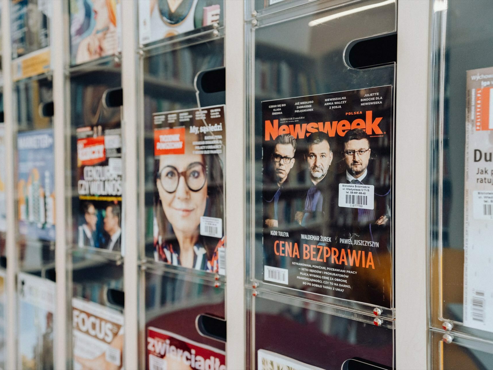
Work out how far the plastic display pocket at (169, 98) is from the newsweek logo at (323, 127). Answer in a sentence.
Measured in 3D, the distance from the plastic display pocket at (169, 98) to the newsweek logo at (323, 127) is 0.310m.
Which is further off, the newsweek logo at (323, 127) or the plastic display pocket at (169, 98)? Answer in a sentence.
In terms of distance to the camera, between the newsweek logo at (323, 127) and the plastic display pocket at (169, 98) the larger belongs to the plastic display pocket.
